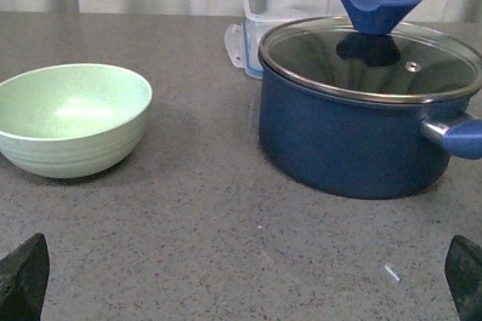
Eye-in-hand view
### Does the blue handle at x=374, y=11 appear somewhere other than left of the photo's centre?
yes

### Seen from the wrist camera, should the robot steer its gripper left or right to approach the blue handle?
right

